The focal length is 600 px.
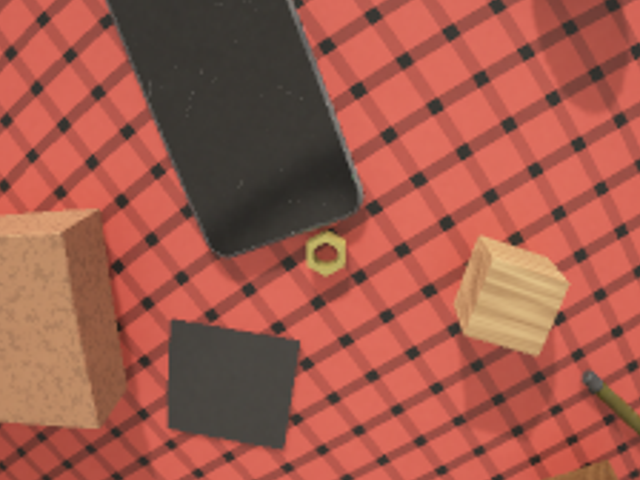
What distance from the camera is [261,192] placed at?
0.250 metres

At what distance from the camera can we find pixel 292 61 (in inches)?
9.21

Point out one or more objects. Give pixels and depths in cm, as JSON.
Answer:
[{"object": "phone", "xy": [230, 75], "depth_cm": 23.7}, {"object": "nut", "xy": [318, 264], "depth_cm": 25.8}, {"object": "cube", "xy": [510, 295], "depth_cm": 22.7}, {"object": "box", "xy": [4, 318], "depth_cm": 24.0}, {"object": "tile", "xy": [230, 384], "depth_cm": 28.3}, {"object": "pen", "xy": [635, 421], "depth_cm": 26.6}]

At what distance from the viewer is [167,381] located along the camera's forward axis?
0.288m

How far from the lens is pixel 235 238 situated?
25.6 centimetres

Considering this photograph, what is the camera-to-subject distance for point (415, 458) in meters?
0.290

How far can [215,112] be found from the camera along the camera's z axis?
242mm
